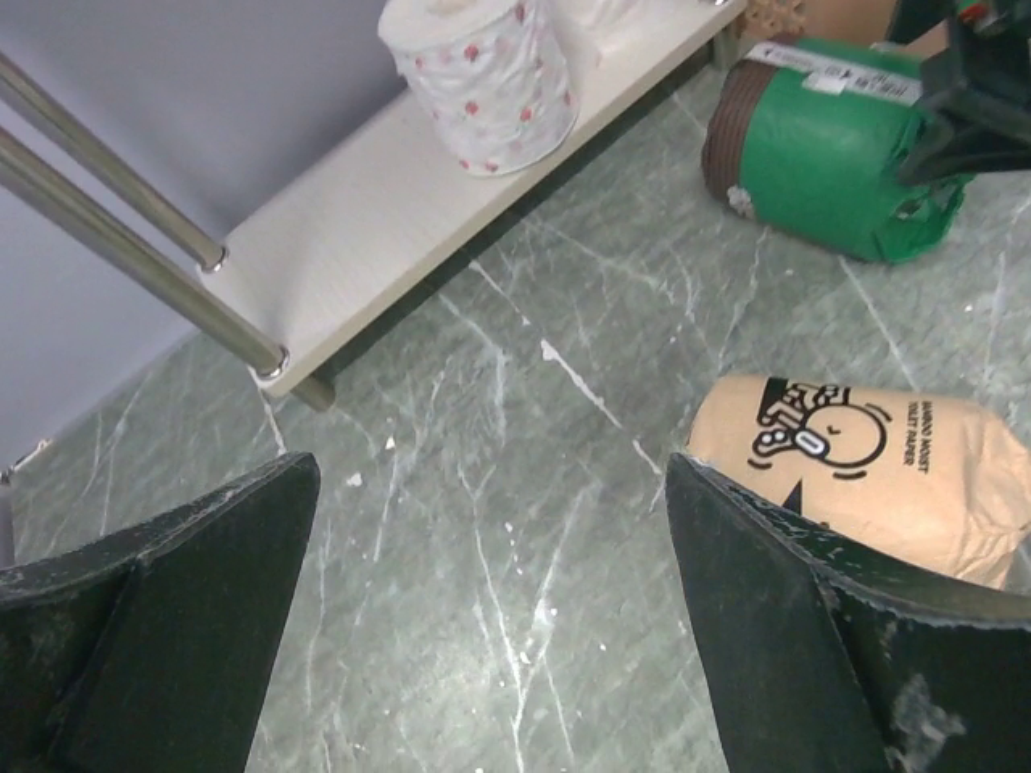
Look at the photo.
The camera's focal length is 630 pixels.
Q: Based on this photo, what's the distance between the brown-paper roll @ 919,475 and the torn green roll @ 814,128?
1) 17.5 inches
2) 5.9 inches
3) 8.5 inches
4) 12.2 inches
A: 3) 8.5 inches
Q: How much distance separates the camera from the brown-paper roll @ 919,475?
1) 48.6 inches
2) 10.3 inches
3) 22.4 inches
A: 2) 10.3 inches
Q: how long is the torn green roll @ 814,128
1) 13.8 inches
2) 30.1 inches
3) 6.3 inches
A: 3) 6.3 inches
